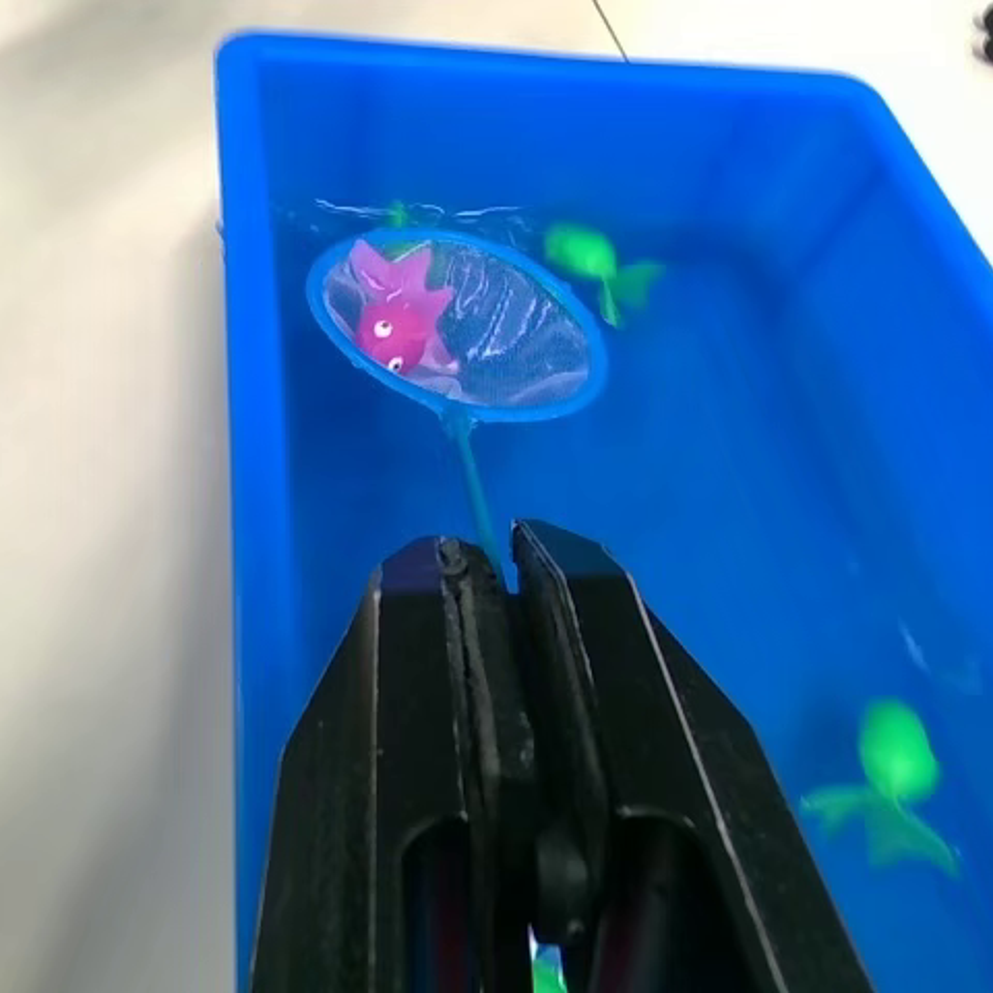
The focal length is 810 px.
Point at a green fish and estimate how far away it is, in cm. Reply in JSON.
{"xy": [580, 249], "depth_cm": 24.5}
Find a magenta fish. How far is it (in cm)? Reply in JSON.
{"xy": [400, 311], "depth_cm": 19.5}
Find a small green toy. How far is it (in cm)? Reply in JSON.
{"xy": [900, 766], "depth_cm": 18.0}
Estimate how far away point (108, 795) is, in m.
0.181
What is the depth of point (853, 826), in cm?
17.8
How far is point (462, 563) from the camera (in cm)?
8.0
